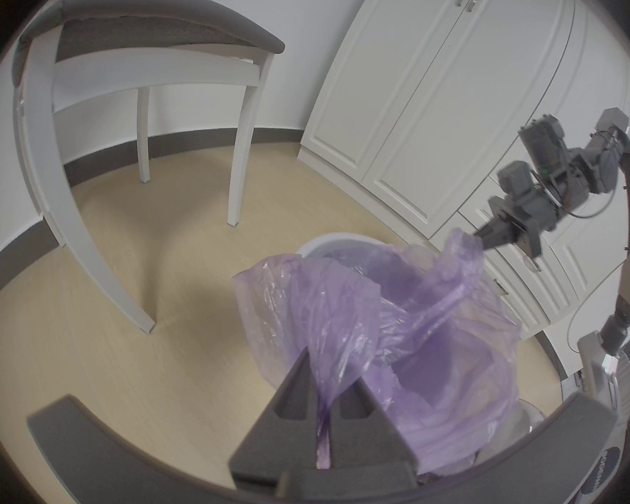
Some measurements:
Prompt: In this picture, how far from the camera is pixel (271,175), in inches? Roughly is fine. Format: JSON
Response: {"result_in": 29}

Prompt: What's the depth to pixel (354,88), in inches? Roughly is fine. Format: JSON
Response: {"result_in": 24}

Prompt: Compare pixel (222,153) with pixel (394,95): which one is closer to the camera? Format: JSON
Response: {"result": "pixel (394,95)"}

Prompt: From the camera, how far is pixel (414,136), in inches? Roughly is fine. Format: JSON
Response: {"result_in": 23}

